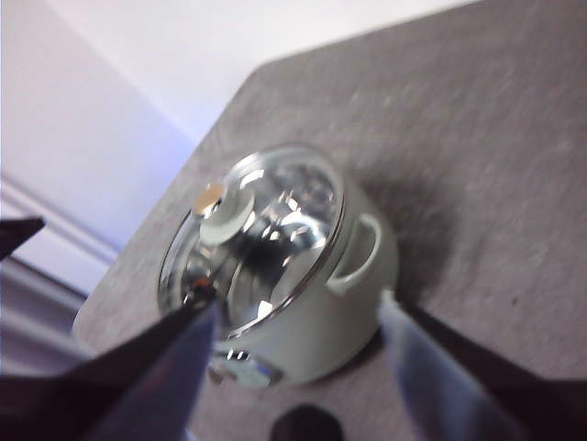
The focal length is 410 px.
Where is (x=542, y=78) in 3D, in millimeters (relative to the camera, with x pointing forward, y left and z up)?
(502, -292, 170)

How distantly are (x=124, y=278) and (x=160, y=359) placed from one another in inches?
31.40

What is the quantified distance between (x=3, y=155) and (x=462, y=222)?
144.9cm

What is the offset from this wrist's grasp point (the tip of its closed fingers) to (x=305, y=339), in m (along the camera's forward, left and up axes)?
(0.231, -0.005, -0.080)

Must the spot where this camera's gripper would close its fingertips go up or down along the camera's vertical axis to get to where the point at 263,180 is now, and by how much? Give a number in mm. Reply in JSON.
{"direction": "up", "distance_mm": 72}

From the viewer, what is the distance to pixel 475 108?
0.54m

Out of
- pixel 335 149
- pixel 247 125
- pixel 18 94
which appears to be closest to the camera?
pixel 335 149

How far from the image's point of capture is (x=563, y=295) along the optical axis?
1.153 feet

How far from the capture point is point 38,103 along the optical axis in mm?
1341

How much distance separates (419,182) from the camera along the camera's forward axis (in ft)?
1.70

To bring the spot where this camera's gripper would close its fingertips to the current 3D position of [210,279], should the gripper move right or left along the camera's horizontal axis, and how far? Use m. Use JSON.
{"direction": "left", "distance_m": 0.105}

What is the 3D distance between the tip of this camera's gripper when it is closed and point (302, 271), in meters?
0.37

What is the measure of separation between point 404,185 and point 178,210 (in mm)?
504

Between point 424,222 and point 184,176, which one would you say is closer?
point 424,222

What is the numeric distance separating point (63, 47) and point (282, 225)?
123.6 cm

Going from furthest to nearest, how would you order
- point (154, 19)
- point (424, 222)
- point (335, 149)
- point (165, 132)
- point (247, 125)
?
point (165, 132) → point (154, 19) → point (247, 125) → point (335, 149) → point (424, 222)

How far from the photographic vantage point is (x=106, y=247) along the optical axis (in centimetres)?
159.9

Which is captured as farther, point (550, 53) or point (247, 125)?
point (247, 125)

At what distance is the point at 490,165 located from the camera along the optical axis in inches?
18.55

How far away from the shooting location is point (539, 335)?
34.4cm

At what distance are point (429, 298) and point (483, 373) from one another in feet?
1.16

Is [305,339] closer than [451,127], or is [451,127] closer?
[305,339]

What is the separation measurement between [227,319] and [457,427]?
15.97 inches

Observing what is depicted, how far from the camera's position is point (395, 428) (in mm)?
367

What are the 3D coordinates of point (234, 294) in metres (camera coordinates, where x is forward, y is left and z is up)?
(0.497, 0.080, -0.090)

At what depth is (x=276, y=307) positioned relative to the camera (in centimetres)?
34.2

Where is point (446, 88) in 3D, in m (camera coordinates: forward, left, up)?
(0.594, -0.208, 0.187)
